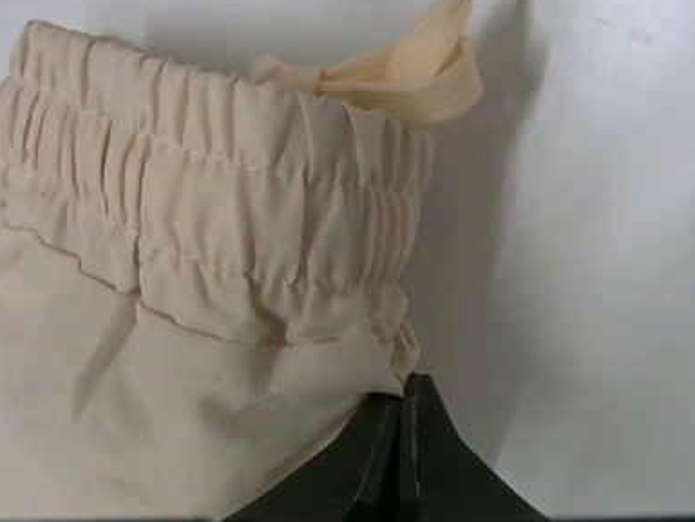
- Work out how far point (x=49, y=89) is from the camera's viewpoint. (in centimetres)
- About 16.8 cm.
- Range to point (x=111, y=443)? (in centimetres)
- 15.9 cm or so.
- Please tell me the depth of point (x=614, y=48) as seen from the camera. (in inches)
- Point (x=614, y=48) sits about 5.8 in away.
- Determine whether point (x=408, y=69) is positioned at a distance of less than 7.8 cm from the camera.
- no
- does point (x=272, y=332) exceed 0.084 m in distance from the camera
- yes
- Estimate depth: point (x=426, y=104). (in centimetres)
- Maybe 14.6 cm.
